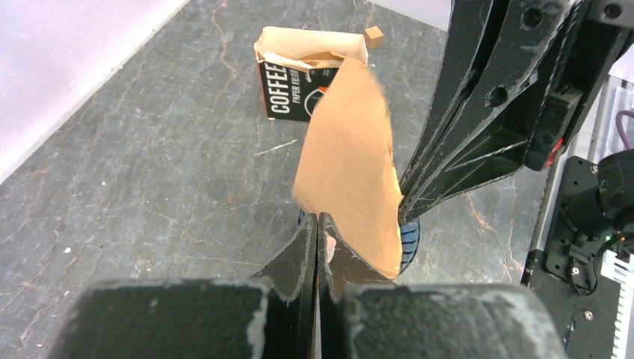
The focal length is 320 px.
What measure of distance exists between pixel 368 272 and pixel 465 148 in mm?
115

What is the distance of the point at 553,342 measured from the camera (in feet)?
0.099

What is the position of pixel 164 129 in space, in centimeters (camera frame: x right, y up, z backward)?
(-24.5, 8.0, -50.0)

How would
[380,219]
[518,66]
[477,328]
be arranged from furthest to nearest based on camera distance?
[380,219], [518,66], [477,328]

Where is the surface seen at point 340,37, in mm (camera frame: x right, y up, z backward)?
(24, 184, -416)

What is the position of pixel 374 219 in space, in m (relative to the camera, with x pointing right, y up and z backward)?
(0.031, -0.023, -0.192)

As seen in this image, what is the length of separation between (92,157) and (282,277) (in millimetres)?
521

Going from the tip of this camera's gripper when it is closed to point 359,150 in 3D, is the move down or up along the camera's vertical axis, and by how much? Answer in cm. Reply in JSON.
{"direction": "up", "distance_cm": 3.7}

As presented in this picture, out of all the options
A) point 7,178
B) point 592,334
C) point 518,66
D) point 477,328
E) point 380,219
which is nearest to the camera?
point 477,328

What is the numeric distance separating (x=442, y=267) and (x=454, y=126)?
322 millimetres

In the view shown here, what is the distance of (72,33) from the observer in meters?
0.476

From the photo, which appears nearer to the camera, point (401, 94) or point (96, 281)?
point (96, 281)

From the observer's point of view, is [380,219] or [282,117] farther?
[282,117]

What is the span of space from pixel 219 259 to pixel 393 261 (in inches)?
11.81

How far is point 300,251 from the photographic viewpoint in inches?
3.83

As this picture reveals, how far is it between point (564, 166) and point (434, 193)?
0.449 m

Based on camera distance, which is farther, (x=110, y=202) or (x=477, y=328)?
(x=110, y=202)

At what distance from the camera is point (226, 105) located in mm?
522

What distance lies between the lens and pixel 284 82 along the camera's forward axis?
43.0cm

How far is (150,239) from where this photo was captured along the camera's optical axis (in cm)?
43.1

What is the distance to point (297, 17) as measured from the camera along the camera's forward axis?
609 millimetres

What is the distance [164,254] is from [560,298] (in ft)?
1.719

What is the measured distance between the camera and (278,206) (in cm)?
45.7

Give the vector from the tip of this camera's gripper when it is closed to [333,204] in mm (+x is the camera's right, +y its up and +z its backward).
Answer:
(10, 2, -70)

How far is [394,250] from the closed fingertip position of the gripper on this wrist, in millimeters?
63

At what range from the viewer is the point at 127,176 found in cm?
46.6

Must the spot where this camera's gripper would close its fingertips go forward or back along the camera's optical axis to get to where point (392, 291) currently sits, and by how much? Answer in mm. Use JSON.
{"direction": "back", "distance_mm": 116}
